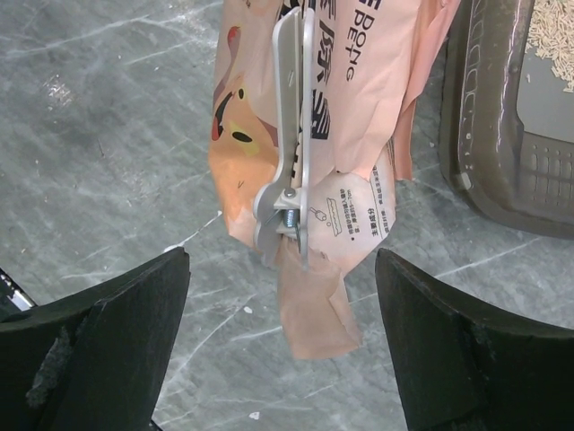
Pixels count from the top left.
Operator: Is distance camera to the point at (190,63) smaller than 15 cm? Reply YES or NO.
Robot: NO
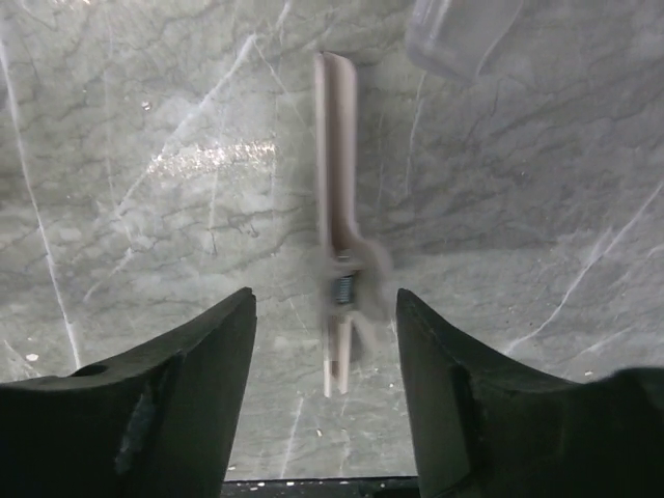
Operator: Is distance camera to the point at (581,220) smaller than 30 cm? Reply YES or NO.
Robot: YES
